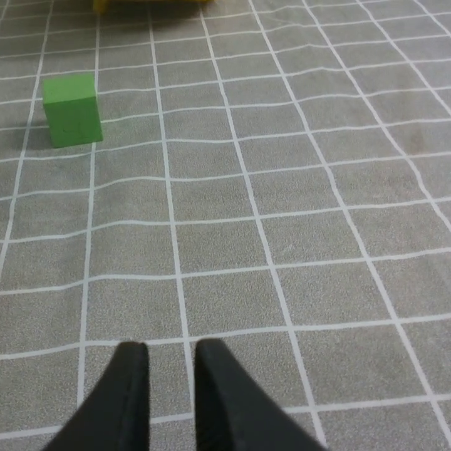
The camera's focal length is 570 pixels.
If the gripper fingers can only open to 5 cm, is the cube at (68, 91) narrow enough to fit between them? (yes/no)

Yes.

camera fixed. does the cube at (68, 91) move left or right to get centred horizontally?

Right.

